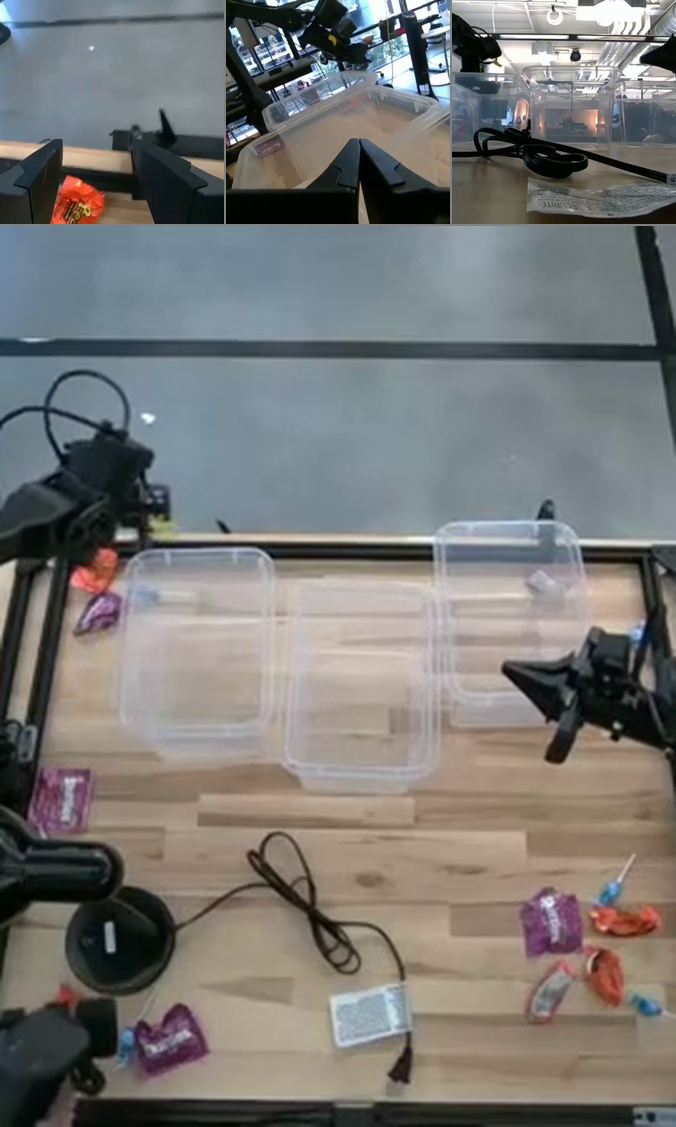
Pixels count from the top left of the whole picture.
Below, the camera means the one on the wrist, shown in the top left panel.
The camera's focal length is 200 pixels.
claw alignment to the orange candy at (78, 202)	1.5cm to the left / 11.6cm down
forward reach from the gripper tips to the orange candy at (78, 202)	8.2cm
